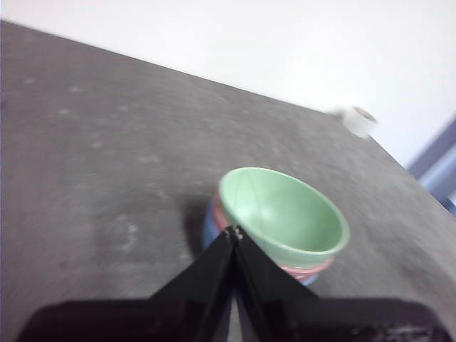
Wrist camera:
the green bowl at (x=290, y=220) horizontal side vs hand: right
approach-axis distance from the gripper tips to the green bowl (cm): 27
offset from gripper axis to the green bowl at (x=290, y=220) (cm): right: 8, down: 14
